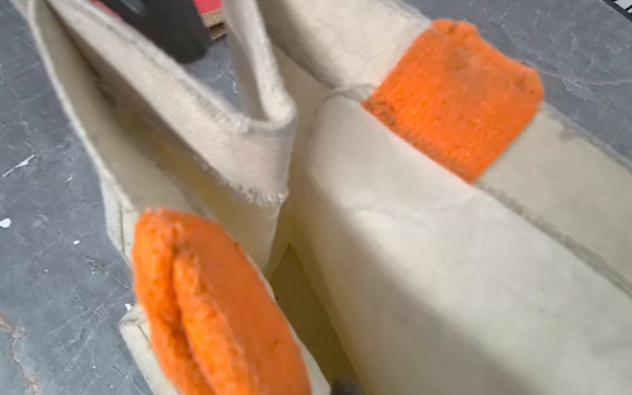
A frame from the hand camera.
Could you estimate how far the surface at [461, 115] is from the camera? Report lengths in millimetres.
The depth is 124 millimetres.
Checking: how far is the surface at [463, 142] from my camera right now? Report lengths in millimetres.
About 127 millimetres from the camera.
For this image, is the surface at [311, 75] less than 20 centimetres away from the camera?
Yes.
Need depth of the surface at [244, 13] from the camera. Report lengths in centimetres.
Estimated at 9.9 centimetres.
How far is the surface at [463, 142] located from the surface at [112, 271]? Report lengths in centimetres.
27.0 centimetres
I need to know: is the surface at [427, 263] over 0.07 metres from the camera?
Yes.
